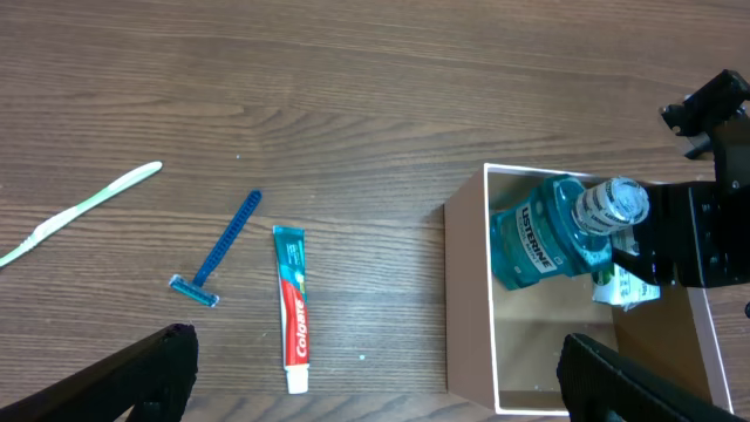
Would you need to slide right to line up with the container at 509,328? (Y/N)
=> Y
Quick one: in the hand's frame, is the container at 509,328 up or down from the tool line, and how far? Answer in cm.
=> 19.6 cm down
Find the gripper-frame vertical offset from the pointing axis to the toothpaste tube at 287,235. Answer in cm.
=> 10.4 cm down
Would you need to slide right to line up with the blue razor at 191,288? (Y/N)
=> N
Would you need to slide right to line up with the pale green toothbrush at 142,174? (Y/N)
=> N
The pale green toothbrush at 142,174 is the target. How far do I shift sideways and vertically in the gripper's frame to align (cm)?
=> 22.4 cm left, 5.4 cm down
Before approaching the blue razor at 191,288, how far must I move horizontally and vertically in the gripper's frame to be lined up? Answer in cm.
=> 16.3 cm left, 13.6 cm down
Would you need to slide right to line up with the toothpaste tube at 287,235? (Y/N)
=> N
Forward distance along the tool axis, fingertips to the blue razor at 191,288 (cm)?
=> 19.9 cm
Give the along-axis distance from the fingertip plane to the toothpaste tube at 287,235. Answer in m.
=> 0.240 m
